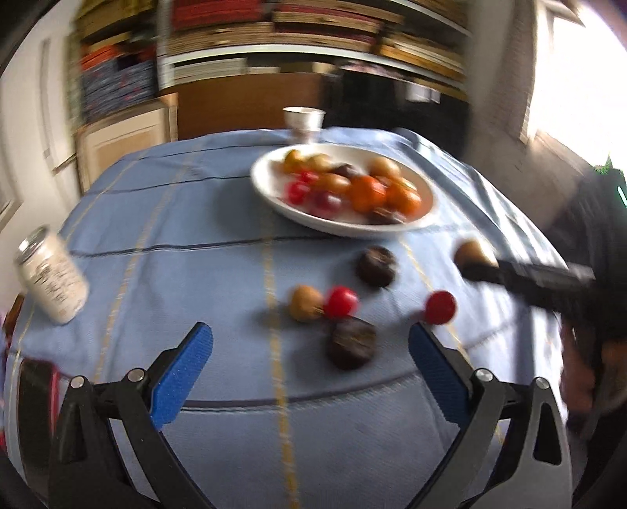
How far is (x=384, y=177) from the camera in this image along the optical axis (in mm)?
317

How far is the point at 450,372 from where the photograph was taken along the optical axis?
0.069 meters

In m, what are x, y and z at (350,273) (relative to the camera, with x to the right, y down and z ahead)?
(0.040, 0.015, 0.233)

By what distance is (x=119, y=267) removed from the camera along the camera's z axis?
21.1cm

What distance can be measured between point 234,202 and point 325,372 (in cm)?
24.5

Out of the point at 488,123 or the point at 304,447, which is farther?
the point at 488,123

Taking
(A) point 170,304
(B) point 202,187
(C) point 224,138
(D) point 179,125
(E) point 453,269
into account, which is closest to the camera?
(A) point 170,304

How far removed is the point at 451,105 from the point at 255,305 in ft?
5.541

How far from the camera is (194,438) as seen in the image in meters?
0.114

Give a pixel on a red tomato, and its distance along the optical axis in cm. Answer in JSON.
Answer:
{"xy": [341, 303], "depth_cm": 18.2}

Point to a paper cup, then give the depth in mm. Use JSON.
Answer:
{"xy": [303, 122], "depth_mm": 438}

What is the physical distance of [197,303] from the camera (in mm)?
194

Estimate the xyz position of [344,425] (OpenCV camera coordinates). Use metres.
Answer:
(0.023, 0.113, 0.133)

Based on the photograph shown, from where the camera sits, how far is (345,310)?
0.182 metres

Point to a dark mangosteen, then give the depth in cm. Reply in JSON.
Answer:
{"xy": [377, 265], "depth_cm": 21.4}

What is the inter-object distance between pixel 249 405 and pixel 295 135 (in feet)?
1.590

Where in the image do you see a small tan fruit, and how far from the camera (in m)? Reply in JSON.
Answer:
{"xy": [305, 303], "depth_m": 0.178}

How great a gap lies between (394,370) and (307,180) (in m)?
0.245

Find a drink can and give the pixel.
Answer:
[51,276]

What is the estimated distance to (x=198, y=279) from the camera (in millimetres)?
213

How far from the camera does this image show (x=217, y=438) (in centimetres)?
11.8

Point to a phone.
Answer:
(33, 396)

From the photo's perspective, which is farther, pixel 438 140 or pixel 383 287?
pixel 438 140
